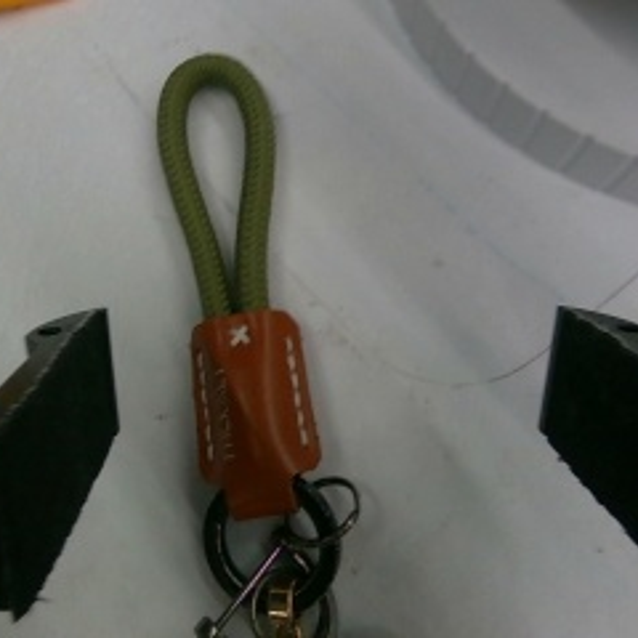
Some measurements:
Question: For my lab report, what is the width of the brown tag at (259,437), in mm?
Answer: 23 millimetres

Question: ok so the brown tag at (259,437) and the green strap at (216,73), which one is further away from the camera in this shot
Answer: the green strap

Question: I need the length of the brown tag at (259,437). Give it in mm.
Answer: 40 millimetres

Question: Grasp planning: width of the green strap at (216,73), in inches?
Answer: 0.9 inches

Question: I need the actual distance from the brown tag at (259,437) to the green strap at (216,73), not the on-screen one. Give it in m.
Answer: 0.087 metres

